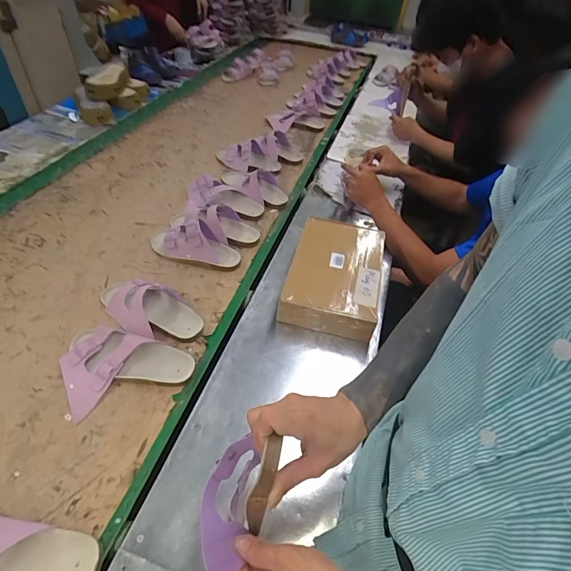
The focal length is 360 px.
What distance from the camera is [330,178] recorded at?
3.941ft

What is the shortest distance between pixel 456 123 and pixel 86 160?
4.975ft

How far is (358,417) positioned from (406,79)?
156.8 centimetres

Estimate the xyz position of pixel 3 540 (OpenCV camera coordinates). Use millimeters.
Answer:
(-362, 328, 468)

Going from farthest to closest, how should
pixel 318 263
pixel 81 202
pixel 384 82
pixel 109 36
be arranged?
pixel 109 36
pixel 384 82
pixel 81 202
pixel 318 263

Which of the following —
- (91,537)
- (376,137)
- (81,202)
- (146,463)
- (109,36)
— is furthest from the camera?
(109,36)

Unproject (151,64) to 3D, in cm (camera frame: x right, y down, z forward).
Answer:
(-69.5, -114.6, 188.3)

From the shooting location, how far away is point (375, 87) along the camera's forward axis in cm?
188.6

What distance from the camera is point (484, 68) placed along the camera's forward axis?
1303 mm

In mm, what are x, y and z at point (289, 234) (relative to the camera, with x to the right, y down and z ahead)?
(11, -140, 1003)

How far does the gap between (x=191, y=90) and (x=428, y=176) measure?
1258 mm

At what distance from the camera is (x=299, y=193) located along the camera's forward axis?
116.3 centimetres

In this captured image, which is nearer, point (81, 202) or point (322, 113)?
point (81, 202)

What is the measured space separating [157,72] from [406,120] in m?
1.245

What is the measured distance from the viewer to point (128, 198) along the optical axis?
1.080 metres

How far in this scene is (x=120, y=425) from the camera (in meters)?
0.617

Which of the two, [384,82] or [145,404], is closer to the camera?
[145,404]

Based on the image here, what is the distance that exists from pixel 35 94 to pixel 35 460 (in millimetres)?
1682

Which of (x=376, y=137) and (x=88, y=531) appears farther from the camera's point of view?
(x=376, y=137)

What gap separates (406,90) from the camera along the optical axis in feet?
4.926

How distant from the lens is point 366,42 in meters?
2.428

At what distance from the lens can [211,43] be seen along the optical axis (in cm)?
217.2

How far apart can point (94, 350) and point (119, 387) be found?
8.6cm
